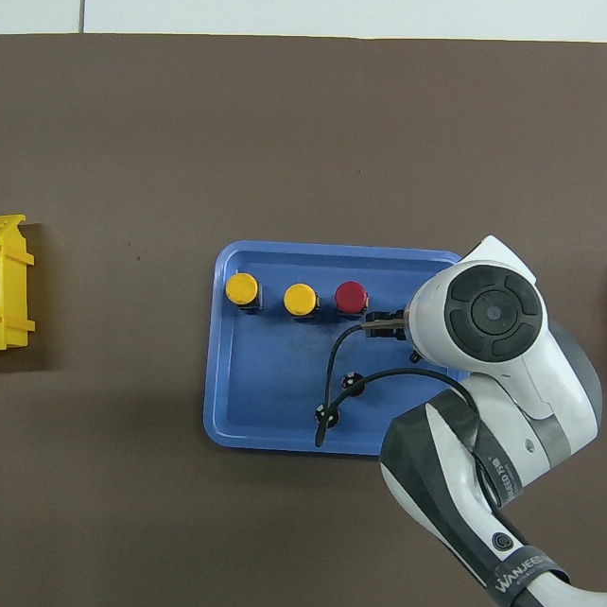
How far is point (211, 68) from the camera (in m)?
0.890
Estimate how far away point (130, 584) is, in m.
0.816
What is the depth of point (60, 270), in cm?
85.6
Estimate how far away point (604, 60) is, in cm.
89.3
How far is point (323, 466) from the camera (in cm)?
83.8
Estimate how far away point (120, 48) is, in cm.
89.5
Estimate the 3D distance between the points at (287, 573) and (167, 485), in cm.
19.1
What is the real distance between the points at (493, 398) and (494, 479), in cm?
5.9
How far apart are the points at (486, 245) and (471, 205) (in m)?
0.286
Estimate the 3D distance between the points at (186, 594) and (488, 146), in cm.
70.6
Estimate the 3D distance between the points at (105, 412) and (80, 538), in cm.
15.8
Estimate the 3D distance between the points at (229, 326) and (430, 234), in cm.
29.5
